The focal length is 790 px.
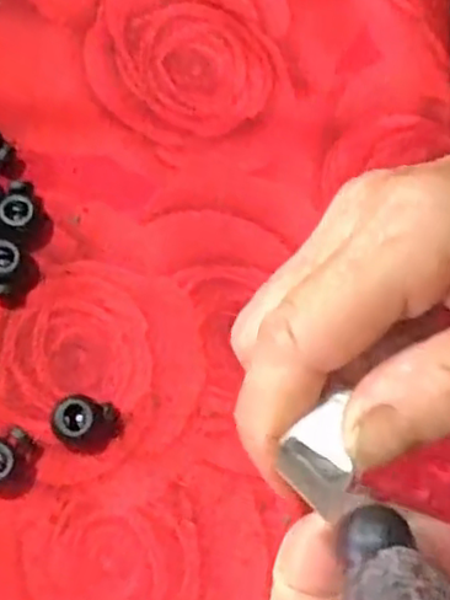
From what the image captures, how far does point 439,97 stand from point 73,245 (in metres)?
0.138

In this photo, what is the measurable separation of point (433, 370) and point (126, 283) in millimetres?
126

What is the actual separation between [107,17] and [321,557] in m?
0.203

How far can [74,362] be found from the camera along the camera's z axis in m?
0.262

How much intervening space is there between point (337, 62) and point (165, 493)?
0.159m

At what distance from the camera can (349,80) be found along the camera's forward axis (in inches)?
10.92

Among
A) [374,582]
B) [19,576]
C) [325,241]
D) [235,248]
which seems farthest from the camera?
[235,248]

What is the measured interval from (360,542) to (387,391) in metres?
0.032

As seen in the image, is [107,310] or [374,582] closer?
[374,582]

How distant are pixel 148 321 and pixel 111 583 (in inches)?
3.16

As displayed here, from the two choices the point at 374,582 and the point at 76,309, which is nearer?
the point at 374,582

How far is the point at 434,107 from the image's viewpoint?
0.894ft

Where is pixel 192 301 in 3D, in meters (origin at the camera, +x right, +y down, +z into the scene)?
(-0.011, 0.000, 0.264)

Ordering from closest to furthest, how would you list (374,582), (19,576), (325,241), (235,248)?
(374,582) → (325,241) → (19,576) → (235,248)

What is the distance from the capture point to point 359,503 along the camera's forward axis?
0.171 meters

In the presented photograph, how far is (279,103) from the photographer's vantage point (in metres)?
0.277

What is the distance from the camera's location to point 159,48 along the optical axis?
28.1 cm

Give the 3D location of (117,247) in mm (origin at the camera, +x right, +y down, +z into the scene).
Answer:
(-37, -18, 271)

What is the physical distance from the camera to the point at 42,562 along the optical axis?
0.245m

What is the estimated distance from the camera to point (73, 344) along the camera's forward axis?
26.3 cm

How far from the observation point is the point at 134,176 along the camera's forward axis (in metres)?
0.276

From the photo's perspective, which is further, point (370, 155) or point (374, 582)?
point (370, 155)

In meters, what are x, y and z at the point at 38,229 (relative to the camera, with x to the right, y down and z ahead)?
(-0.065, -0.025, 0.273)
